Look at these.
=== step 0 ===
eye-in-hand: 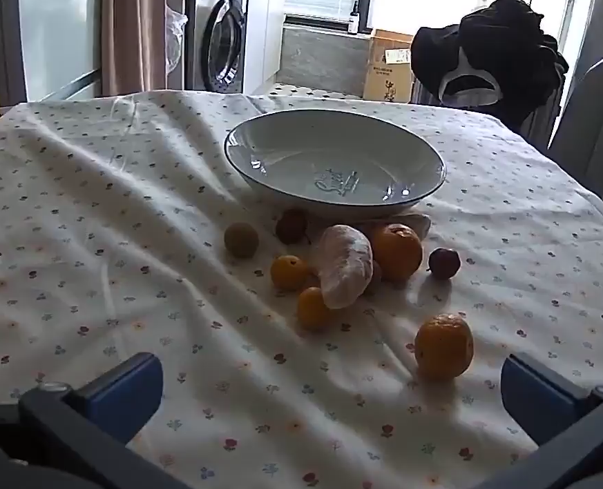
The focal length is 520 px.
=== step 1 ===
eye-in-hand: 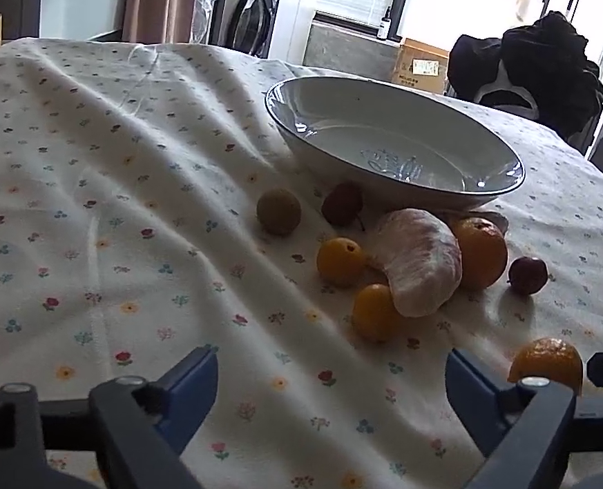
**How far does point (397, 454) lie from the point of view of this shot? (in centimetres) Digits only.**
18.6

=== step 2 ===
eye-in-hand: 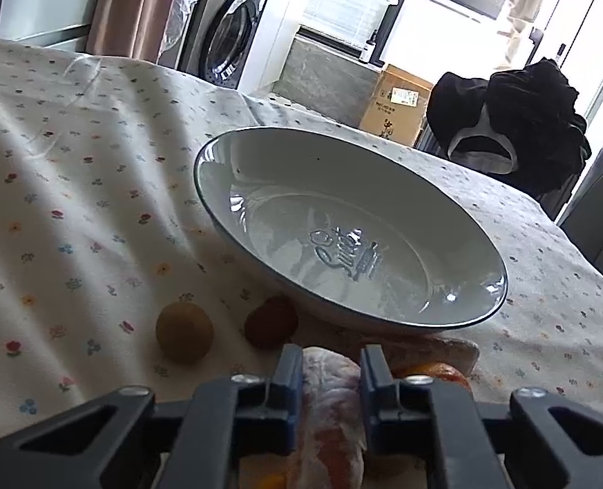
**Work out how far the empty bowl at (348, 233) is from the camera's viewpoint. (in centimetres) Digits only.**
34.6

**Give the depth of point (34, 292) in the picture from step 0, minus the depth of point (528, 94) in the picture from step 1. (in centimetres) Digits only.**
-87.9

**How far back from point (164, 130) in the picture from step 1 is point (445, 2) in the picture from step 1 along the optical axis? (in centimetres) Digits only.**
215.3

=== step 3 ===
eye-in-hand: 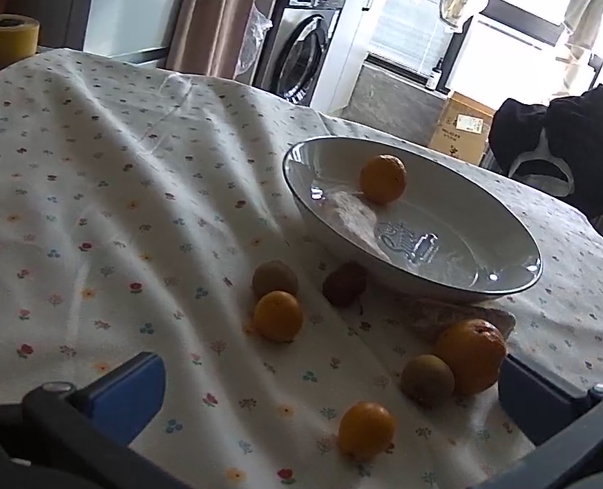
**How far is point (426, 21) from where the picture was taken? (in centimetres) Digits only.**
263.9

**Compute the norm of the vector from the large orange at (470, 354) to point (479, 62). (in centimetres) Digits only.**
273.6

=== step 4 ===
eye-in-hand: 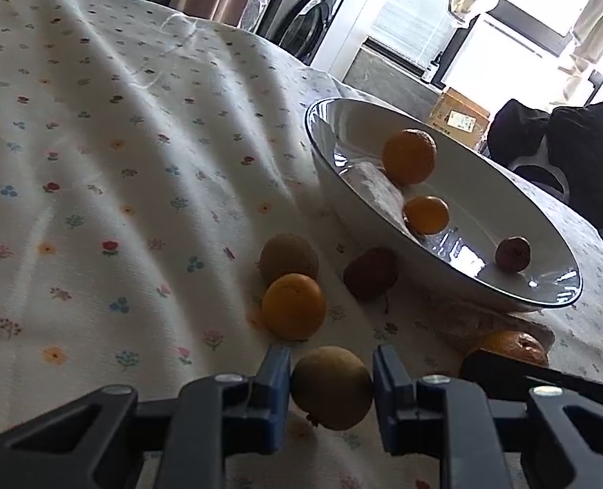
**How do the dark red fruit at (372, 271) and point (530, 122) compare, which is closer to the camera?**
dark red fruit at (372, 271)

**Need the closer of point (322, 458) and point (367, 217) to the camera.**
point (322, 458)

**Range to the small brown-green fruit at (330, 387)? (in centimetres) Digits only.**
13.4

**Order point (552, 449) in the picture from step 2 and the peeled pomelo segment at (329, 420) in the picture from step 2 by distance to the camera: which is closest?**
point (552, 449) in the picture from step 2

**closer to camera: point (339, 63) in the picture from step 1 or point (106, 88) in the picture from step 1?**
point (106, 88) in the picture from step 1

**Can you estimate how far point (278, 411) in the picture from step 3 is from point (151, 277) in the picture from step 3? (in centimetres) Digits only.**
10.2

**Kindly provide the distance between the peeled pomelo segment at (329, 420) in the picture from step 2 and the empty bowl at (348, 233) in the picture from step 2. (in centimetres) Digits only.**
23.3

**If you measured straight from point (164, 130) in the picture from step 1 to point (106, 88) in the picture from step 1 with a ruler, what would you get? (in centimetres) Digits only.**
10.4

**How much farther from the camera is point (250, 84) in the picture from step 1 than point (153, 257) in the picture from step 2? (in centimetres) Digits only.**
22.6

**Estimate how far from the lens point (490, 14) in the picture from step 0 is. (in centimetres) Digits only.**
129.4

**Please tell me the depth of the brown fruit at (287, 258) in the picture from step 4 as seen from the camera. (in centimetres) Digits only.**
21.4

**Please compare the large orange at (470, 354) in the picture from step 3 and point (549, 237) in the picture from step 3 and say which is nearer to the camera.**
large orange at (470, 354) in the picture from step 3

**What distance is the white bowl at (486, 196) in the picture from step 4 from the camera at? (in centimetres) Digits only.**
37.3

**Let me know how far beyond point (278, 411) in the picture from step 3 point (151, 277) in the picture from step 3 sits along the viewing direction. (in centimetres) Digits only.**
4.8

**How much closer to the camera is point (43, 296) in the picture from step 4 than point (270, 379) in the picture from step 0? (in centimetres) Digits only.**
12.4

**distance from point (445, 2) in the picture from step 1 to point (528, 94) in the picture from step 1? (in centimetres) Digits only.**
163.7

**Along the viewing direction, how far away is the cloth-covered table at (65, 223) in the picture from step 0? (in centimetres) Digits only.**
39.7

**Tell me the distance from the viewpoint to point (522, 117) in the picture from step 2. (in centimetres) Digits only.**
116.3

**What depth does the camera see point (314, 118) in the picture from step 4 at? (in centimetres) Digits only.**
29.4

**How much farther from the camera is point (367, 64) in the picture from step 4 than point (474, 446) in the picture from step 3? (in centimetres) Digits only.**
249.2

